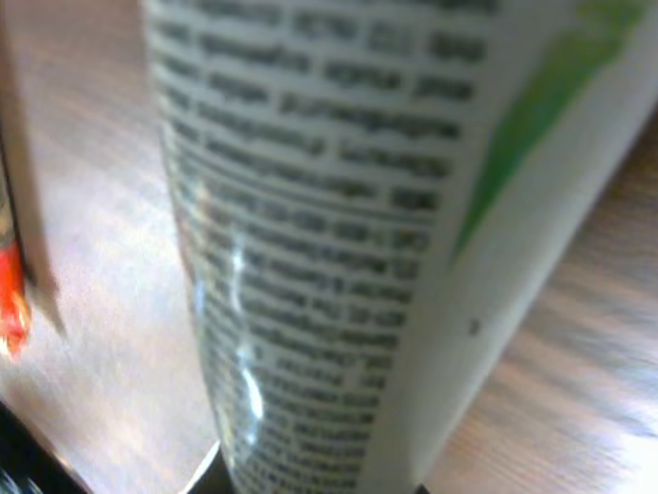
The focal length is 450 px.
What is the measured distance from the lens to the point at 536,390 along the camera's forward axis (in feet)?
0.32

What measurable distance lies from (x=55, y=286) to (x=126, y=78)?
139 millimetres

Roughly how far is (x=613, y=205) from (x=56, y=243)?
216 mm

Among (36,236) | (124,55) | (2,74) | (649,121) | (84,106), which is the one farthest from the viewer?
(36,236)

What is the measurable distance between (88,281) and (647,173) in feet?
0.68

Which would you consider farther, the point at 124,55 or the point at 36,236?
the point at 36,236

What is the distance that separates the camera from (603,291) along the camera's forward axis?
0.08m

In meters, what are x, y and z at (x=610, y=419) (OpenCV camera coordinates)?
(0.056, 0.034, 0.090)

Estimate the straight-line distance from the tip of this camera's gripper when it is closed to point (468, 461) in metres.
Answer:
0.05

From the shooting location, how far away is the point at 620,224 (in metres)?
0.08

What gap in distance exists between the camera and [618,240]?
0.255ft

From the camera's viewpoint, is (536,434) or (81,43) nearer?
(536,434)

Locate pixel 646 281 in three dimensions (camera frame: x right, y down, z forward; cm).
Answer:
(5.4, 0.6, 7.8)

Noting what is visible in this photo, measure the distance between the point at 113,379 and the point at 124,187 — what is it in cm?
12.1

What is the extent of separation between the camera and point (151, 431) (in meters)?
0.22

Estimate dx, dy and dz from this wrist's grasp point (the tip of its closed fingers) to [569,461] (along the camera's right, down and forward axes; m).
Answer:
(0.057, 0.012, 0.004)

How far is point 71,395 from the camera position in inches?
10.76

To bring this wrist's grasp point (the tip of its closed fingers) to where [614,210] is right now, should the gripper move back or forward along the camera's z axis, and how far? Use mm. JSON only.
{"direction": "back", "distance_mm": 18}

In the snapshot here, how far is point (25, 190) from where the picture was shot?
200 millimetres

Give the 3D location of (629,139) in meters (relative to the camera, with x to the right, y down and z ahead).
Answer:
(0.047, -0.017, 0.071)

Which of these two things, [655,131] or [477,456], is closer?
[655,131]

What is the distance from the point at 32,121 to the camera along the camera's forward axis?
0.17 m

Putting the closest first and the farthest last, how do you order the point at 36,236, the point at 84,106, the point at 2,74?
the point at 84,106, the point at 2,74, the point at 36,236

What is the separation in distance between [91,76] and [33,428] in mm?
354

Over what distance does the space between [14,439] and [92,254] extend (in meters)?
0.32

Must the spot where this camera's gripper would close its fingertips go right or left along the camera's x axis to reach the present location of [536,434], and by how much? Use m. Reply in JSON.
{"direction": "right", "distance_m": 0.051}

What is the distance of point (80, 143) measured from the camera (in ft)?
0.52
